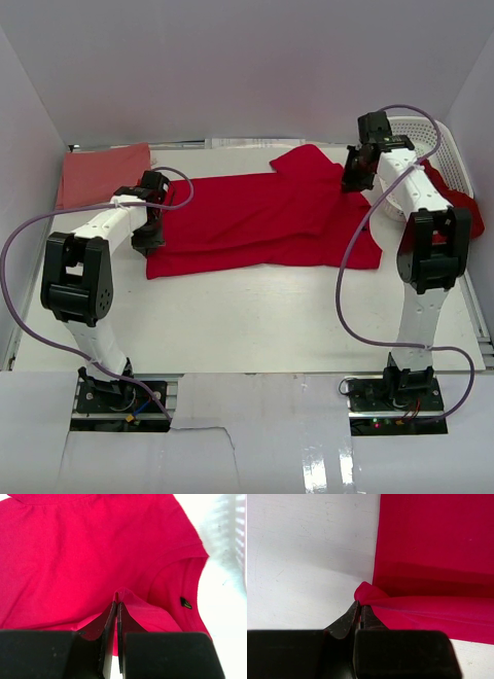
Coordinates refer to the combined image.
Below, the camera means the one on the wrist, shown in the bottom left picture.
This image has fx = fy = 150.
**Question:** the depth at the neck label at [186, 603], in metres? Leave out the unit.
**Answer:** 0.230

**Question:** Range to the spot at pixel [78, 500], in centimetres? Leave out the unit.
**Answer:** 21.6

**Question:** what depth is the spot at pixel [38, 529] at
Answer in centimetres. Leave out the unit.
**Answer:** 24.8

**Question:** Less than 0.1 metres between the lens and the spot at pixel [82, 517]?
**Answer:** No.

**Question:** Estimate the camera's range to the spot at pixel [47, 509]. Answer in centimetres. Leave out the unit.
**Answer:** 23.2

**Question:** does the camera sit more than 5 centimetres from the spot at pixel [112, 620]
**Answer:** Yes.

